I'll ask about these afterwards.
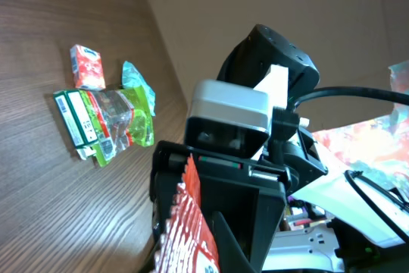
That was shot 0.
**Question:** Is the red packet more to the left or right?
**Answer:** Left.

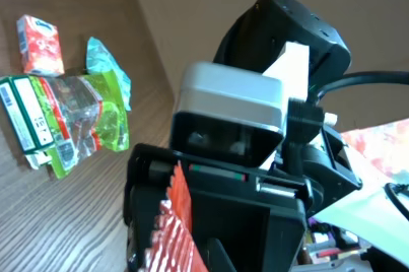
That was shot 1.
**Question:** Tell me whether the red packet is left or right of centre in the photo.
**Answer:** Left.

